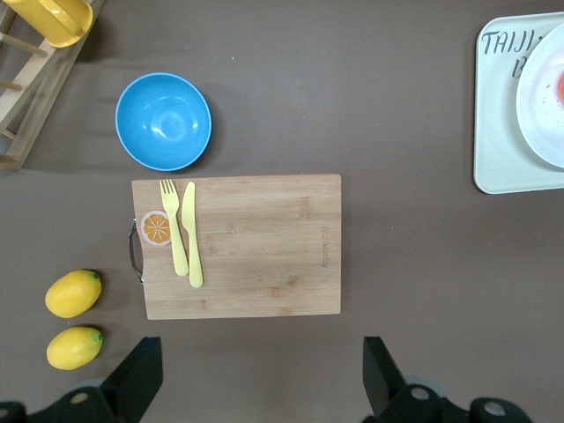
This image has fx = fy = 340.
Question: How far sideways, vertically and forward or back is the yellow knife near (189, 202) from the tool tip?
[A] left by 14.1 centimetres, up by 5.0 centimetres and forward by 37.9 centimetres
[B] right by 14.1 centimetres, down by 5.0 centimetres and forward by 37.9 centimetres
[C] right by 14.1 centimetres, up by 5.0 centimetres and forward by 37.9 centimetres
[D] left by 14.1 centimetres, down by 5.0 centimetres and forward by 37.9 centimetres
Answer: A

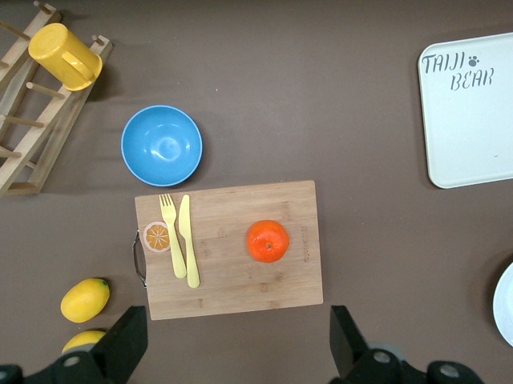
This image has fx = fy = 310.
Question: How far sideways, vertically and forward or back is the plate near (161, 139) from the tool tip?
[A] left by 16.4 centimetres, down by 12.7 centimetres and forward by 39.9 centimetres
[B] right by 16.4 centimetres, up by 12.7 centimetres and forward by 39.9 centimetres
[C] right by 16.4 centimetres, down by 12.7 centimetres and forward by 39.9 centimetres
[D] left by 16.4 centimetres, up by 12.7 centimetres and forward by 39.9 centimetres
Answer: D

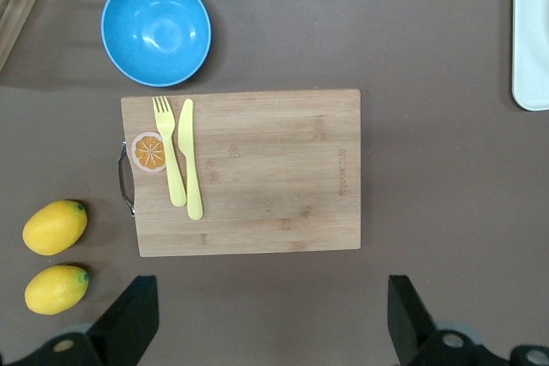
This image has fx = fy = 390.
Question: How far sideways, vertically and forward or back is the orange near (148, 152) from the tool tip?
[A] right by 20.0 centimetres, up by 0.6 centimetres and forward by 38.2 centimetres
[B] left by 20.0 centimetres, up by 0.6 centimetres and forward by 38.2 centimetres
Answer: B

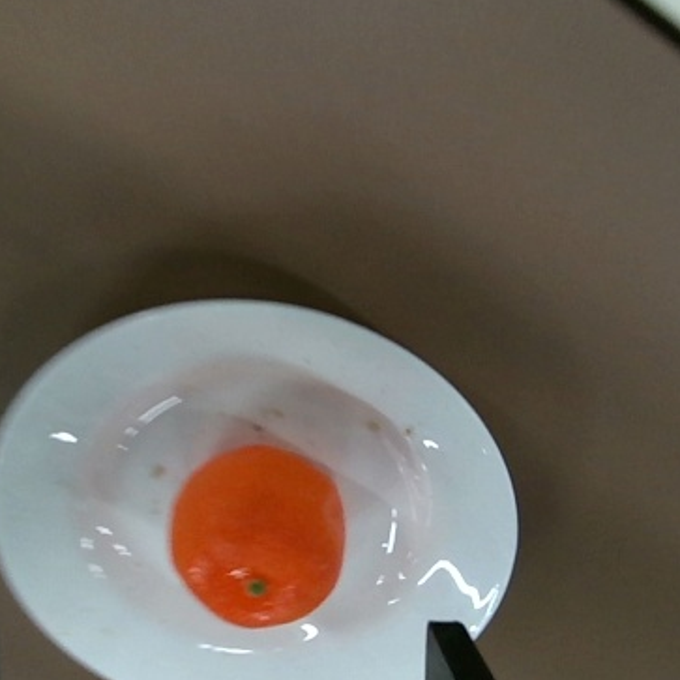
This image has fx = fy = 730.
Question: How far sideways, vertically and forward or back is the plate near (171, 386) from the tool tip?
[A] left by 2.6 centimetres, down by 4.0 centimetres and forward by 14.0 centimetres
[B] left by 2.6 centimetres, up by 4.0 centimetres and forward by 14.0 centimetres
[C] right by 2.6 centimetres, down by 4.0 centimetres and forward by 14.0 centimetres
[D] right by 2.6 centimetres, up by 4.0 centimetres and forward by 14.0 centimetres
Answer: B

